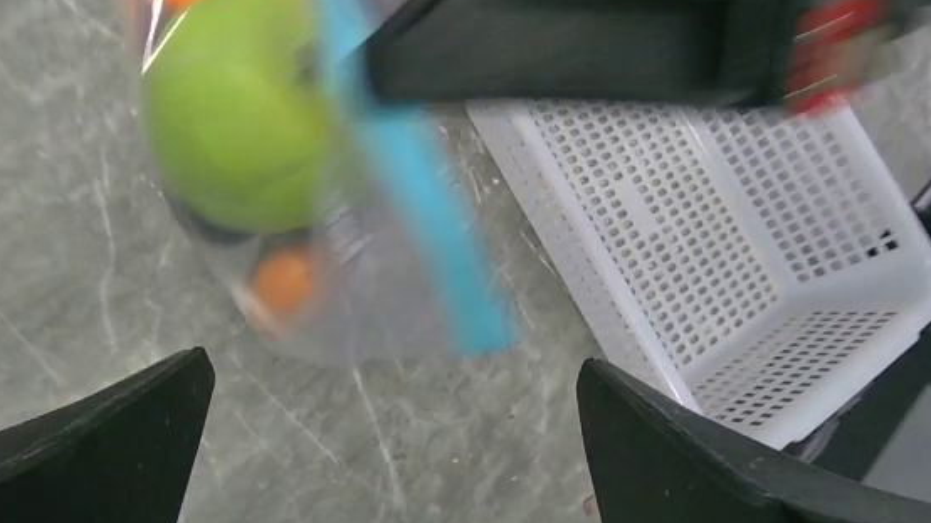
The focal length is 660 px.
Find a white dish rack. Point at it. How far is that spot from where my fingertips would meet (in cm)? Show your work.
Where the fingertips would meet: at (391, 370), depth: about 14.9 cm
White dish rack: at (746, 261), depth: about 55.2 cm
Ahead = object depth - fingertip depth = 55.2 - 14.9 = 40.3 cm
Right of the fingertips: about 28.4 cm
Down from the fingertips: about -4.3 cm
Distance = sqrt(ahead^2 + right^2 + down^2) = sqrt(40.3^2 + 28.4^2 + (-4.3)^2) = 49.5 cm
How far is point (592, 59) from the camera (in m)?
0.135
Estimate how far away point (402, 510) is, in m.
0.423
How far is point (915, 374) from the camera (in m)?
0.584
